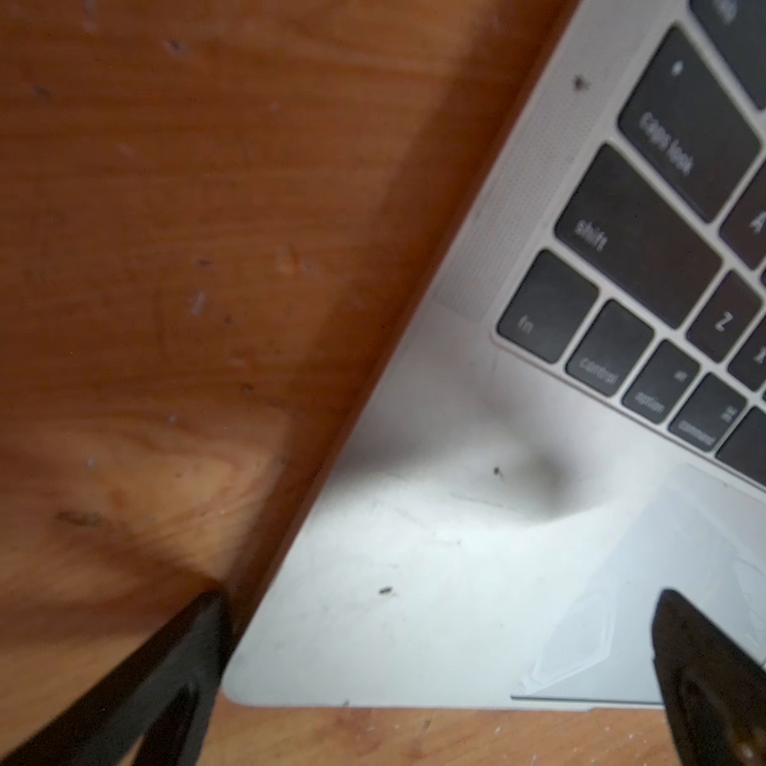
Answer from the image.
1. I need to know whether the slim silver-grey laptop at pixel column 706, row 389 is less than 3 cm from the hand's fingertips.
no
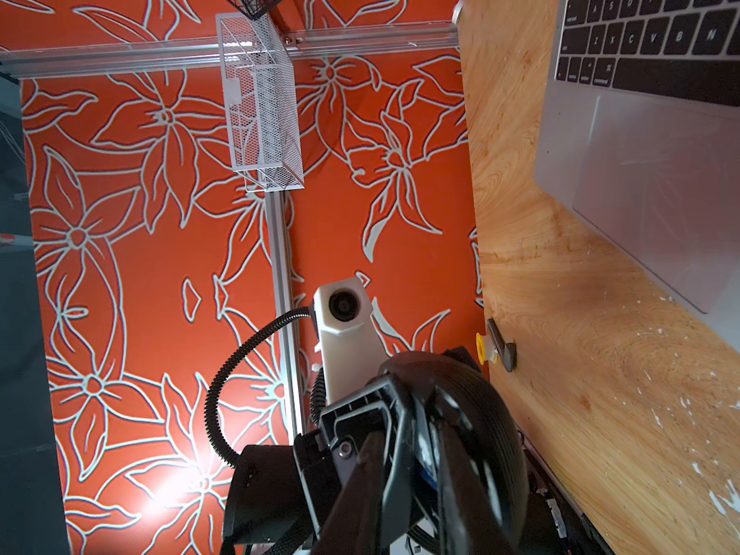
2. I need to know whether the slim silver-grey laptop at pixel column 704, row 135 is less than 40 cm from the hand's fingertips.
yes
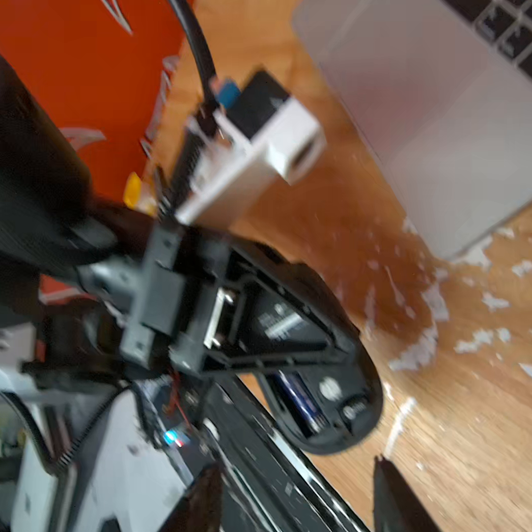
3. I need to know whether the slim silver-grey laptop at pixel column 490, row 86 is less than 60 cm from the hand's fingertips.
yes
